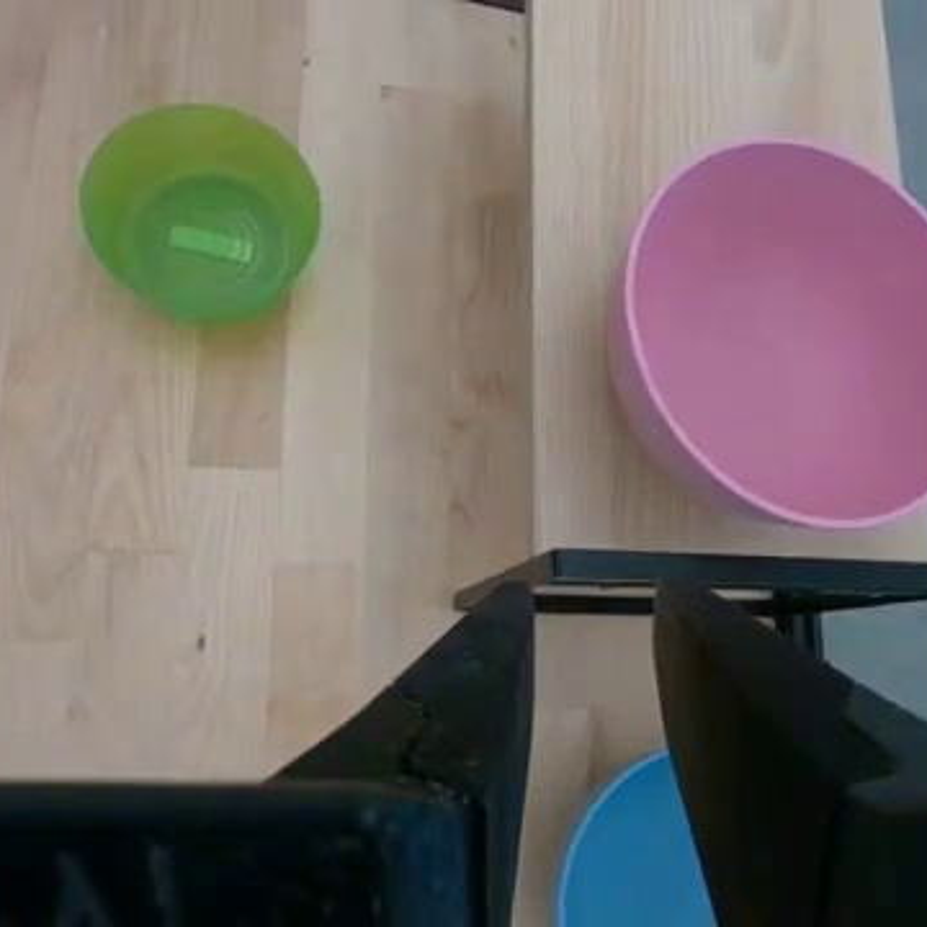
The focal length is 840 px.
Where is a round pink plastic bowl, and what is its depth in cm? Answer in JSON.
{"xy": [794, 333], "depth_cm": 36.0}
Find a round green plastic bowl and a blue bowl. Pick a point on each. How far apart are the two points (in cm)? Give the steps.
Round green plastic bowl: pixel (199, 181), depth ≈ 47.1 cm
Blue bowl: pixel (634, 879), depth ≈ 44.2 cm
Offset in the image plane ≈ 45.0 cm
Depth offset = 47.1 - 44.2 = 2.9 cm
Distance = √(offset in the image plane² + depth offset²) = √(45.0² + 2.9²) = 45.1 cm
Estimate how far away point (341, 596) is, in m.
0.450
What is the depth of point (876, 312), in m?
0.341
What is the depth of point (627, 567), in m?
0.303
